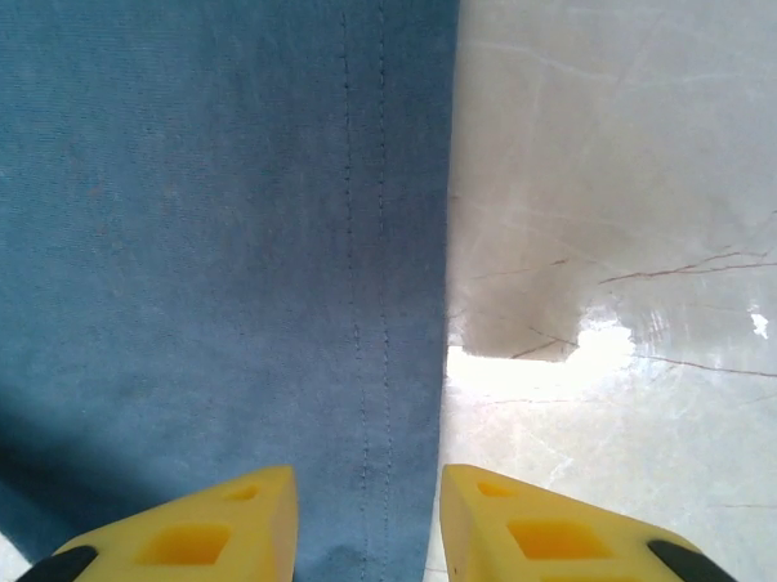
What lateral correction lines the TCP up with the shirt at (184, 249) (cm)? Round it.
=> Left by 4 cm
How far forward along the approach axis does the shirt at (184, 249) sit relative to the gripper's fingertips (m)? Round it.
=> 0.04 m
